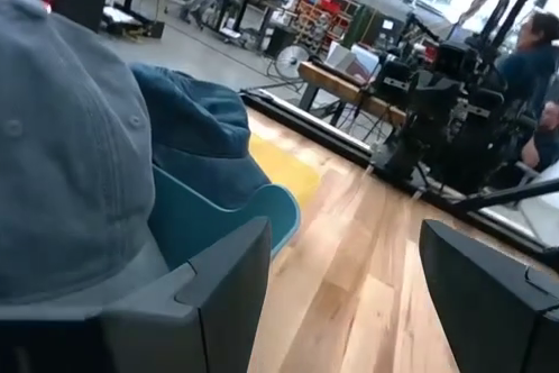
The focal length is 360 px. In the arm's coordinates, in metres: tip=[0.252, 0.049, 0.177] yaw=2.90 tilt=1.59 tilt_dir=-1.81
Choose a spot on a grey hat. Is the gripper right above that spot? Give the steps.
Grey hat: pixel (37, 148)
Spot straight below the gripper: below the picture
Offset right in the picture ≈ -0.129 m
Offset up in the picture ≈ 0.059 m
Picture right, in the arm's axes = (cos(yaw), sin(yaw)) = (cos(2.90), sin(2.90)) = (-0.971, 0.239)
Picture up, in the arm's axes = (-sin(yaw), cos(yaw)) = (-0.239, -0.971)
Move = offset right × picture right + offset up × picture up = -0.129 × (-0.971, 0.239) + 0.059 × (-0.239, -0.971) = (0.111, -0.088) m
Target = tip + move = (0.252, 0.049) + (0.111, -0.088) = (0.363, -0.039) m
Distance to move = √(0.111² + (-0.088)²) = 0.142 m
Lined up (within 0.02 m)? 0.142 ≥ 0.02, so no
